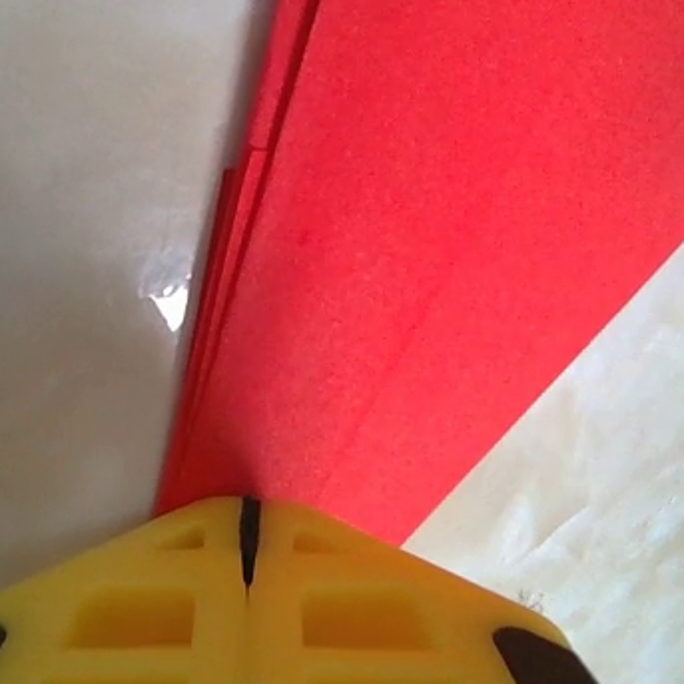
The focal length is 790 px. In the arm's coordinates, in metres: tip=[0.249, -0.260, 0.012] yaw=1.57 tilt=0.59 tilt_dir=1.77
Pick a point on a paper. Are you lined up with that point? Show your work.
Paper: at (515, 110)
Where the gripper would land: (240, 534)
Error right in the picture ≈ 0.040 m
Error up in the picture ≈ 0.048 m
Picture right, in the arm's axes = (cos(yaw), sin(yaw)) = (cos(1.57), sin(1.57)) = (0.001, 1.000)
Picture up, in the arm's axes = (-sin(yaw), cos(yaw)) = (-1.000, 0.001)
Move = error right × picture right + error up × picture up = 0.040 × (0.001, 1.000) + 0.048 × (-1.000, 0.001) = (-0.048, 0.040) m
Goal = tip + move = (0.249, -0.260) + (-0.048, 0.040) = (0.201, -0.220) m
Distance to move = √((-0.048)² + 0.040²) = 0.062 m
Lined up (within 0.02 m)? 0.062 ≥ 0.02, so no
